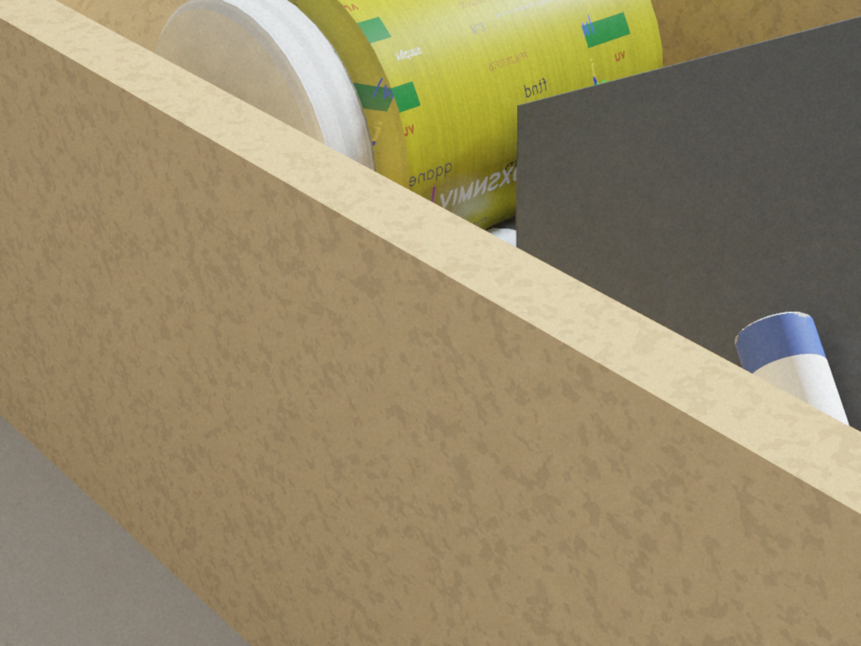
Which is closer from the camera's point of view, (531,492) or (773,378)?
(531,492)

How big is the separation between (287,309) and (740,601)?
0.099 m

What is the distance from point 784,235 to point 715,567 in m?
0.101

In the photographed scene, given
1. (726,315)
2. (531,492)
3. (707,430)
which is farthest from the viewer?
(726,315)

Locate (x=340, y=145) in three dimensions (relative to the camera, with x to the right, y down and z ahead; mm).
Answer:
(-18, -36, 305)

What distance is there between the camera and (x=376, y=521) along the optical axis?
0.263 m

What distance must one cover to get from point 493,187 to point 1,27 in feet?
0.366

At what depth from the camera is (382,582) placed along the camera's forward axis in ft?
0.883

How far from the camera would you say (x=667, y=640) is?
213 millimetres

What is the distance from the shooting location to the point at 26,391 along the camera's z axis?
0.372 meters

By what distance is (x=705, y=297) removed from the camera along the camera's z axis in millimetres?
284

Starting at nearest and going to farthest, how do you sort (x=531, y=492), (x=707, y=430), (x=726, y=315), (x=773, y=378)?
1. (x=707, y=430)
2. (x=531, y=492)
3. (x=773, y=378)
4. (x=726, y=315)

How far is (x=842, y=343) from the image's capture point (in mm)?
267

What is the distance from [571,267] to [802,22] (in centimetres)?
12.5

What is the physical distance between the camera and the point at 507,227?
1.147ft

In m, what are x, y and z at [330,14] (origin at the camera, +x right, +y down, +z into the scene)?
(-0.021, -0.065, 0.312)

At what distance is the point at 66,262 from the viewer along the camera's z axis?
32.5 centimetres

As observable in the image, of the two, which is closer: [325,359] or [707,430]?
[707,430]

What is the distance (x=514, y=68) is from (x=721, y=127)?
2.08 inches

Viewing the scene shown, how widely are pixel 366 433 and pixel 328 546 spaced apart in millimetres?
35

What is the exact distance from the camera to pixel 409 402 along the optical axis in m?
0.241

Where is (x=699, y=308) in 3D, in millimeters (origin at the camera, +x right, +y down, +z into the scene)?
(51, -3, 283)
